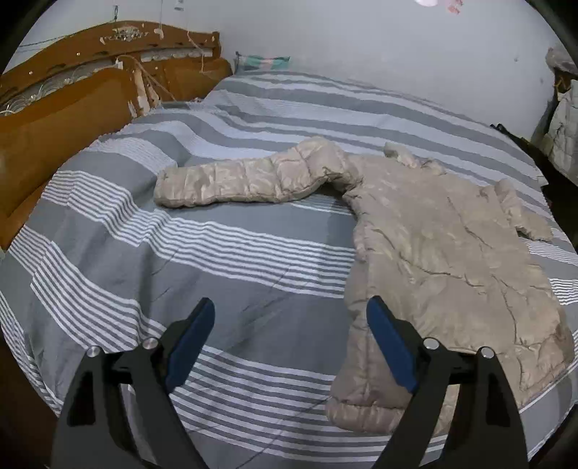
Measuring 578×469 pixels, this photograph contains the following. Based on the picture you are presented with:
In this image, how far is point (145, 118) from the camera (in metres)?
0.600

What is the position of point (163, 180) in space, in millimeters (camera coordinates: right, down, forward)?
(-230, -106, 351)

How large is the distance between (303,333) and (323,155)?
30.9cm

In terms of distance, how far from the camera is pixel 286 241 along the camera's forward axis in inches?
12.25

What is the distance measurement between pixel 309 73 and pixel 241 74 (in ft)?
1.348

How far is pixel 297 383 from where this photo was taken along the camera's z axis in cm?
17.1

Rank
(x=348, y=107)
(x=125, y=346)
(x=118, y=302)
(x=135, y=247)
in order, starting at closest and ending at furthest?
(x=125, y=346) < (x=118, y=302) < (x=135, y=247) < (x=348, y=107)

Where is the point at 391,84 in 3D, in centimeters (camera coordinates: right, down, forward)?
(73.2, -110.3, 119.3)

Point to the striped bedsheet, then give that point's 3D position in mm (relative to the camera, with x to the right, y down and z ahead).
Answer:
(217, 253), at (-95, 19, 284)

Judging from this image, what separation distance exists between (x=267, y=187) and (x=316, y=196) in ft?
0.302

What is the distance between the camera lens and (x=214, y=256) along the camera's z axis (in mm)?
279

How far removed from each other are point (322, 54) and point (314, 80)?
48.1cm

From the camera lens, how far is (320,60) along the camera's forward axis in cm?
117.4

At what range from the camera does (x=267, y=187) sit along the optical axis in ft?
1.255

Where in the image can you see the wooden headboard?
(72, 105)

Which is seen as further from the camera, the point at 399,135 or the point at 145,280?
the point at 399,135

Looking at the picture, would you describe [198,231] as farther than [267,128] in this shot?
No

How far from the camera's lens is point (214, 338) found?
197mm

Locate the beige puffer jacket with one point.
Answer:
(444, 260)

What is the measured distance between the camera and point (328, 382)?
173 millimetres
